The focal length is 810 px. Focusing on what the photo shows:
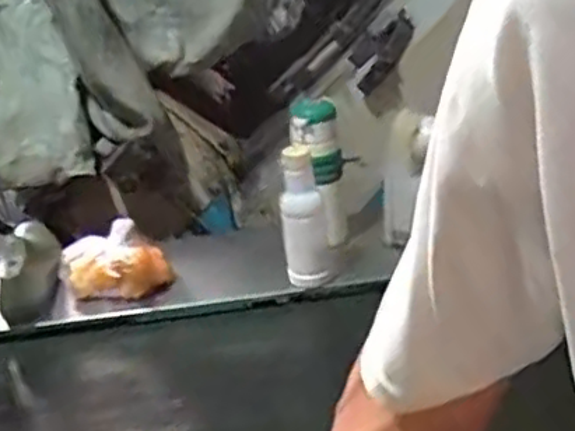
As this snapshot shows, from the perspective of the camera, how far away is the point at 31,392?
3.468 feet

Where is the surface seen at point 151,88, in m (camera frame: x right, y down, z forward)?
(-0.252, -0.236, 1.513)

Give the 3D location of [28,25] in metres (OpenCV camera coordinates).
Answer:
(-0.558, -0.409, 1.759)

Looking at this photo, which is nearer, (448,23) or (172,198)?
(448,23)

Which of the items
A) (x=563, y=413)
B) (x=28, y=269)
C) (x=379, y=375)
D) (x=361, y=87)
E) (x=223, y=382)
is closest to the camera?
(x=379, y=375)

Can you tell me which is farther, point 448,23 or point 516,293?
point 448,23

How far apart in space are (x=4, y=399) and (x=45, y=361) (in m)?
0.074

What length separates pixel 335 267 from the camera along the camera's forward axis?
116.4cm

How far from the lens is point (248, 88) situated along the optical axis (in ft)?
6.430

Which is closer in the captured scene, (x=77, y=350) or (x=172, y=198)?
(x=77, y=350)

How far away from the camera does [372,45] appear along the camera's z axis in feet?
4.492

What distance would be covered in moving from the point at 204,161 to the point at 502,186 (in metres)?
1.322

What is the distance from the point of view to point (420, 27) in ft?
4.456

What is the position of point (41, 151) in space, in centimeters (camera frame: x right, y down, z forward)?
(-44.3, -11.5, 146.8)

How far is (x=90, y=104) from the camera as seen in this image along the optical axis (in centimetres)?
152.4

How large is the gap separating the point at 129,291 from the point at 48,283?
13.7 cm

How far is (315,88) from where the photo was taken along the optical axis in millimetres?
1545

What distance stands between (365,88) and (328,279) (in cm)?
36.2

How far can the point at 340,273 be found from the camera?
3.829ft

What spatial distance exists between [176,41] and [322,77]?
299 mm

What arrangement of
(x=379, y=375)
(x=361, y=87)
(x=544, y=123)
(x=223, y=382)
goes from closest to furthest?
1. (x=544, y=123)
2. (x=379, y=375)
3. (x=223, y=382)
4. (x=361, y=87)

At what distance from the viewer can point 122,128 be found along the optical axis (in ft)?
4.880

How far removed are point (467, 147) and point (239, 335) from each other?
2.717 ft
